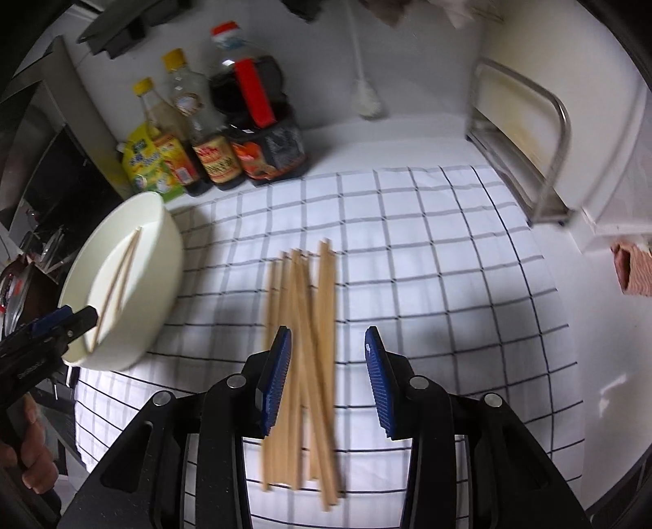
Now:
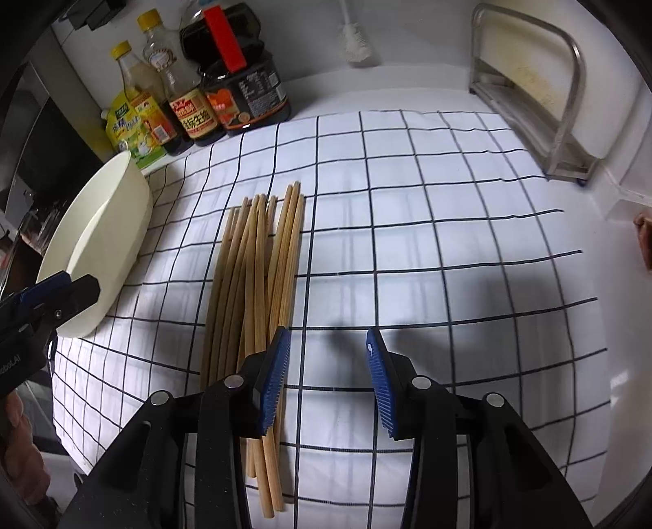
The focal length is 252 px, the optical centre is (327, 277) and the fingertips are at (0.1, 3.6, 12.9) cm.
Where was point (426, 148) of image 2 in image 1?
[432, 208]
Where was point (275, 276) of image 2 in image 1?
[319, 322]
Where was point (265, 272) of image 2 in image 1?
[310, 319]
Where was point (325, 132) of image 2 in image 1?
[347, 192]
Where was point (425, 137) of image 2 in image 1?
[431, 196]
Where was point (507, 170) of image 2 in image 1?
[498, 224]
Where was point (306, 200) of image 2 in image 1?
[337, 256]
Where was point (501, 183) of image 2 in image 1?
[493, 237]
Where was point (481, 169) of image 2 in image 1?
[477, 225]
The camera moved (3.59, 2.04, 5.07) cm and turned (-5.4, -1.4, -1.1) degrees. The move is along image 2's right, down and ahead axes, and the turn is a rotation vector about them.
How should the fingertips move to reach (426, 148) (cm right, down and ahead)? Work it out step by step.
Match in image 1: (432, 208)
Lens distortion: too large to triangulate
Depth ≈ 20.4 cm
Right of the camera ≈ 9.5 cm
Down from the camera ≈ -12.4 cm
From the fingertips = (right, down, depth) − fingertips = (9.5, -12.4, 20.4) − (0.1, 3.6, 12.9) = (9.4, -16.0, 7.5) cm
Would closing now pinch that exact spot? no
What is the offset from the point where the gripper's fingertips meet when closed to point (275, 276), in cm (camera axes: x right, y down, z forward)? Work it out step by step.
Match in image 1: (319, 322)
Lens distortion: small
Corrected for the turn = (319, 322) rotated by (5.4, 1.4, 1.1) degrees = (325, 298)
Shift in x = 325 − 275 = 50 px
Pixels from centre = 325 − 327 = -2 px
Depth = (focal length × move right − pixels from centre × move ahead) / shift = (252 × 3.59 − (-2) × 5.07) / 50 = (904.68 − (-10.14)) / 50 = 914.82 / 50 = 18.3 cm
Right of the camera = (x − centre x) × depth / focal length = (275 − 327) × 18.3 / 252 = -3.8 cm
Down from the camera = (y − centre y) × depth / focal length = (276 − 277) × 18.3 / 252 = -0.1 cm
From the fingertips = (right, down, depth) − fingertips = (-3.8, -0.1, 18.3) − (0.1, 3.6, 12.9) = (-3.9, -3.7, 5.4) cm
Would closing now pinch that exact spot? no
